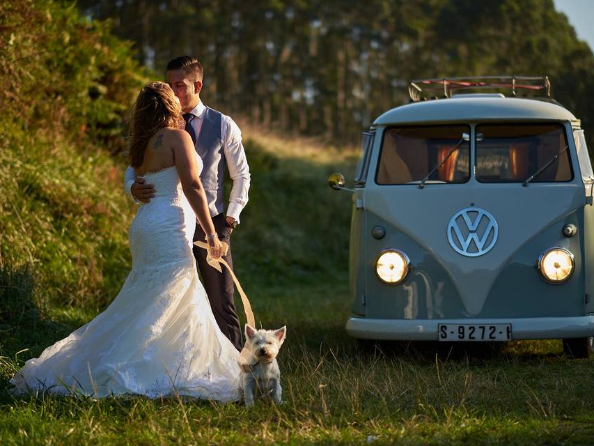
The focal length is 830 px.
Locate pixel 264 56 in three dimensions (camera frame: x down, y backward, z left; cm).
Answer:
(-851, -4253, 167)

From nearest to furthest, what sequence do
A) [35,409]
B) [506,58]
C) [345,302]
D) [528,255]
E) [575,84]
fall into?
1. [35,409]
2. [528,255]
3. [345,302]
4. [575,84]
5. [506,58]

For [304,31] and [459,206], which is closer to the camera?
[459,206]

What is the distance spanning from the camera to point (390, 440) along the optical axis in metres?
4.45

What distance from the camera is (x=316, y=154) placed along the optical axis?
26.0 meters

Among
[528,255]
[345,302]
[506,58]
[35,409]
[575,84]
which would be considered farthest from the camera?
[506,58]

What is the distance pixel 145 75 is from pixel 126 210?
15.1ft

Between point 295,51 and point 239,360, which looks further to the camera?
point 295,51

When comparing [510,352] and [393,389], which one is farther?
[510,352]

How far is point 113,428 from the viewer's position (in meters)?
4.73

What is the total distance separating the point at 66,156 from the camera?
1208cm

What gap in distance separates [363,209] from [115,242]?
15.3 feet

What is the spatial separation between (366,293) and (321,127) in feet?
132

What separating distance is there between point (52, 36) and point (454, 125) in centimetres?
692

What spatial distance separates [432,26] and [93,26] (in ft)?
102

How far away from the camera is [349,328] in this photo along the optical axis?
7203mm

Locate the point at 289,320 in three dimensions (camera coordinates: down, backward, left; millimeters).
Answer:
(1194, -10242, 94)

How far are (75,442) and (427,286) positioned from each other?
135 inches

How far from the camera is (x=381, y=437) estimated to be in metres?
4.53

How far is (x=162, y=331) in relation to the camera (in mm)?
5477

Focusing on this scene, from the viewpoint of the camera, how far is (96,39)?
46.0 ft

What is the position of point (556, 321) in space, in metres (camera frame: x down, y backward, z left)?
(0.81, -6.81, -2.12)

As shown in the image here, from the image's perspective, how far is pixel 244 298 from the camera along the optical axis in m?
5.42
